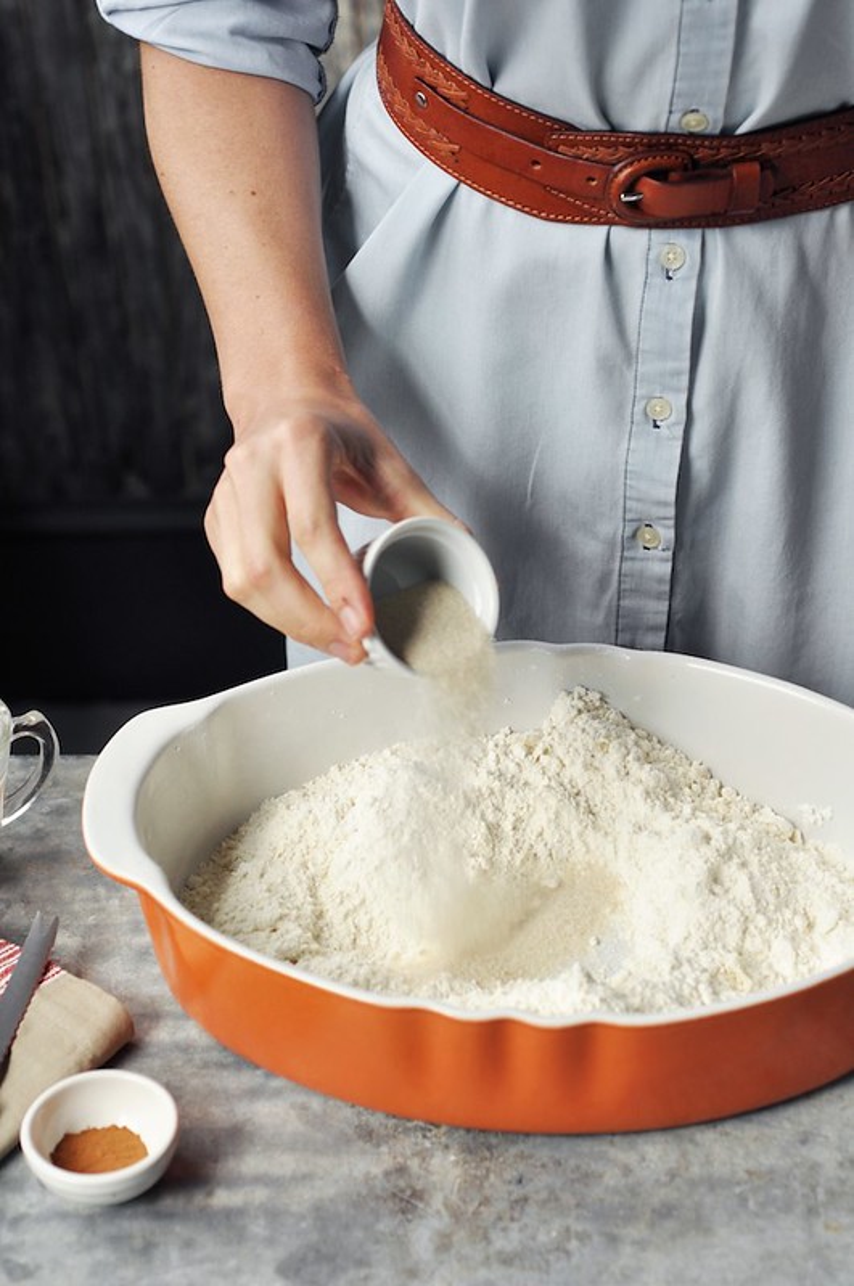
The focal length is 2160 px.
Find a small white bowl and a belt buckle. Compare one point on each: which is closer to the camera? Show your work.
Small white bowl: pixel (100, 1113), depth ≈ 89.7 cm
Belt buckle: pixel (685, 190), depth ≈ 106.3 cm
Comparison: 89.7 < 106.3
Closer: small white bowl
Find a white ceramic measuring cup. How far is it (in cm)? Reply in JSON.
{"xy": [428, 563], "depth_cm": 101.9}
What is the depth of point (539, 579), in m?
1.207
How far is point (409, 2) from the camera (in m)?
1.119
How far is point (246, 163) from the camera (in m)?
1.111
